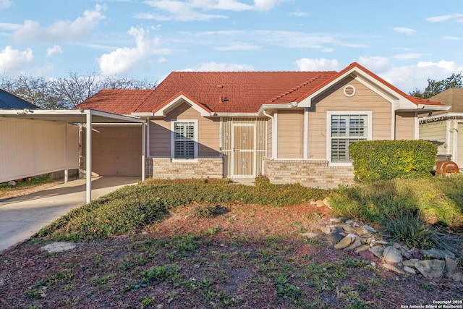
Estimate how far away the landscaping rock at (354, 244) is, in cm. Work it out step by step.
Endpoints: (348, 250), (360, 238)
Physical span ≈ 27.4 cm
Apparent span = sqrt((360 - 348)^2 + (250 - 238)^2) = 17 px
Focal length ≈ 290 px
Distance from the camera = focal length * physical span / apparent span = 290 * 27.4 / 17 = 467.4 cm
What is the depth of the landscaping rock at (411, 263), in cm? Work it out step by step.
Endpoints: (402, 264), (419, 260)
Physical span ≈ 23.5 cm
Apparent span = sqrt((419 - 402)^2 + (264 - 260)^2) = 17 px
Distance from the camera = focal length * physical span / apparent span = 290 * 23.5 / 17 = 400.9 cm
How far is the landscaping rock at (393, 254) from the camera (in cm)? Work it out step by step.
Endpoints: (382, 257), (402, 257)
Physical span ≈ 27.7 cm
Apparent span = 402 - 382 = 20 px
Distance from the camera = focal length * physical span / apparent span = 290 * 27.7 / 20 = 401.6 cm
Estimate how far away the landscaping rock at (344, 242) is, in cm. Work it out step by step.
Endpoints: (336, 249), (354, 235)
Physical span ≈ 34.8 cm
Apparent span = sqrt((354 - 336)^2 + (249 - 235)^2) = 23 px
Distance from the camera = focal length * physical span / apparent span = 290 * 34.8 / 23 = 438.8 cm
